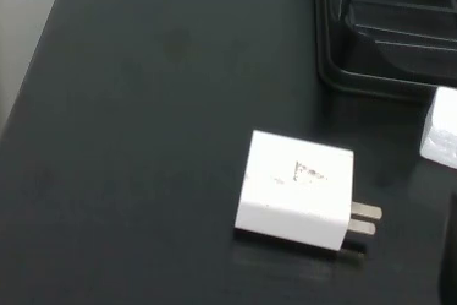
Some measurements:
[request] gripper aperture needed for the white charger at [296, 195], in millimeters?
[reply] 51 mm
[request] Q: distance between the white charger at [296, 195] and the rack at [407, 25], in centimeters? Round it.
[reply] 17 cm
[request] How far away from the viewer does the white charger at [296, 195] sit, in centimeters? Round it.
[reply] 36 cm
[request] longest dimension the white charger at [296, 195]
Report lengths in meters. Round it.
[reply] 0.07 m
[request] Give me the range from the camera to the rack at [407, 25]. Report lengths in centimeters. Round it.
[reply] 49 cm
